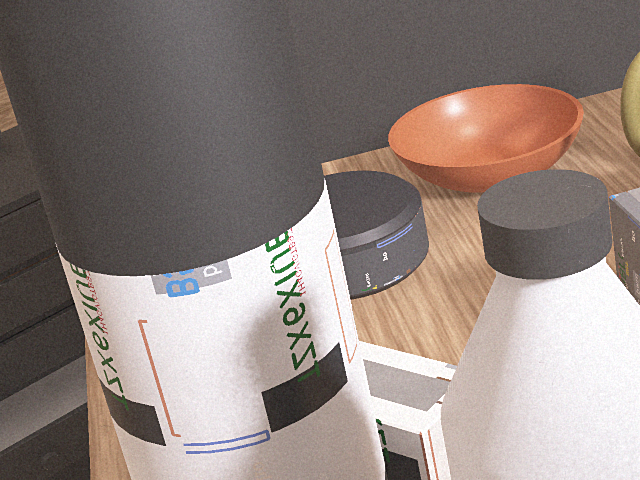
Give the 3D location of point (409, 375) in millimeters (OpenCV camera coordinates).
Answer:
(36, 54, 533)

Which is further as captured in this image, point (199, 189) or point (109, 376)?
point (109, 376)

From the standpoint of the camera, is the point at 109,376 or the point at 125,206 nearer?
the point at 125,206

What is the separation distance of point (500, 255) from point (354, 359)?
143 mm

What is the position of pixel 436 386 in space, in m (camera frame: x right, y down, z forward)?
(0.046, 0.057, 0.523)

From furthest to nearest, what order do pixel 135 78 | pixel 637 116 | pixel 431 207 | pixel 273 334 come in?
pixel 431 207 > pixel 637 116 > pixel 273 334 > pixel 135 78

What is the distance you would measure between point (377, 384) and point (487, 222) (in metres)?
0.236

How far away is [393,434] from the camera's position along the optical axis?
0.508 m

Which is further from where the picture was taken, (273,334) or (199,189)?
(273,334)

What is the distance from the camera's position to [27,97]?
0.377m

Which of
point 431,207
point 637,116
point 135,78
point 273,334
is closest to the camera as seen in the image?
point 135,78

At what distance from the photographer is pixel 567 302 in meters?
0.307

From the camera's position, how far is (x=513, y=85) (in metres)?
0.790

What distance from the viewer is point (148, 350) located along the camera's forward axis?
1.325 feet

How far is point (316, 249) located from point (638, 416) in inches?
5.20

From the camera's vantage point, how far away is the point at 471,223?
0.713 m

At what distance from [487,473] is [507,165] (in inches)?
15.80

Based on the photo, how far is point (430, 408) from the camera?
20.10 inches

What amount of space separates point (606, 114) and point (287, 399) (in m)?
0.447

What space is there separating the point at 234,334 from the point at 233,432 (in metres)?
0.035

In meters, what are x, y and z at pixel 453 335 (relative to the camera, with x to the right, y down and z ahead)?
(0.062, 0.044, 0.619)

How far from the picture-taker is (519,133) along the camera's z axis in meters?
0.784

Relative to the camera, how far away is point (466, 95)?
796 mm
